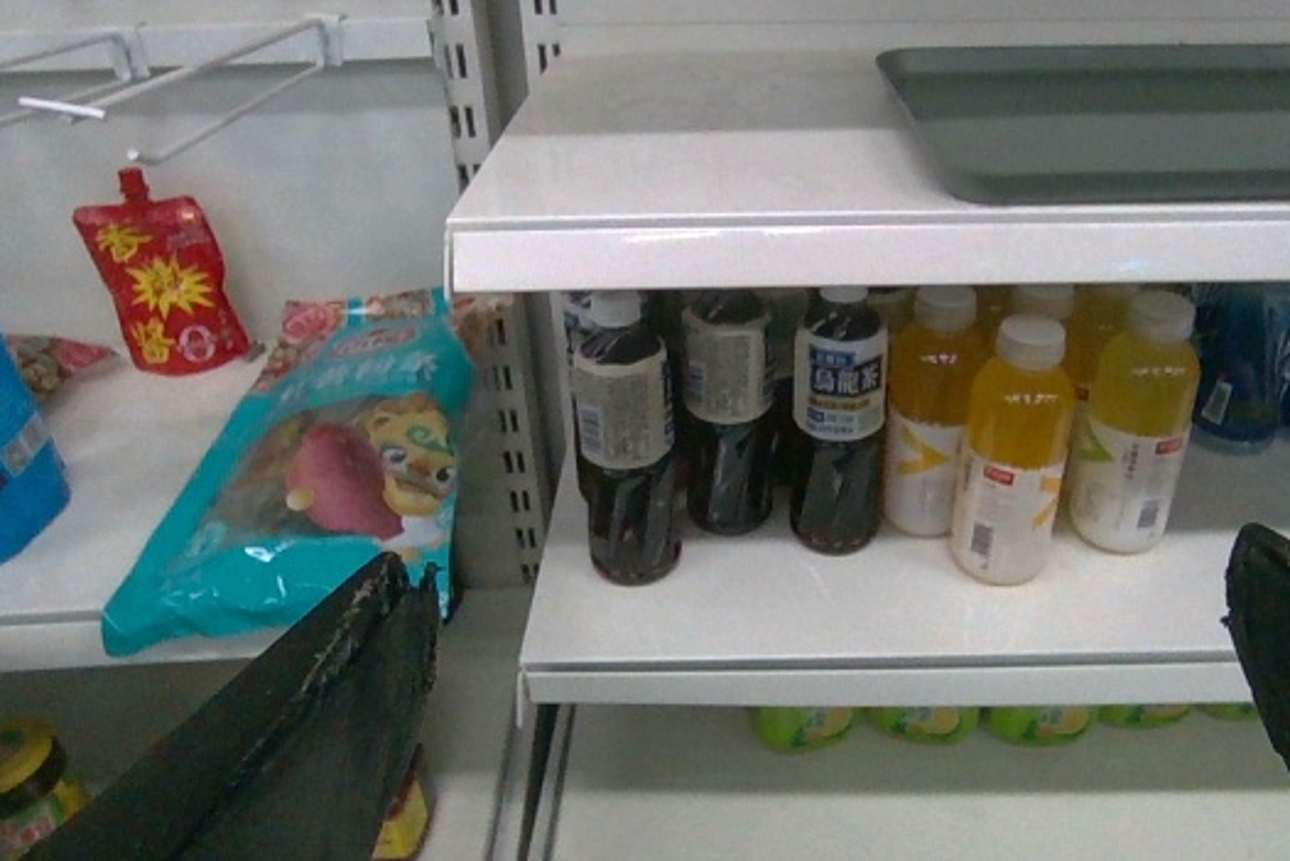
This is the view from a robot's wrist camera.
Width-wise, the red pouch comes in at 9.3 cm.
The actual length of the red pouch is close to 17.5 cm.
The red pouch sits 80.4 cm from the camera.
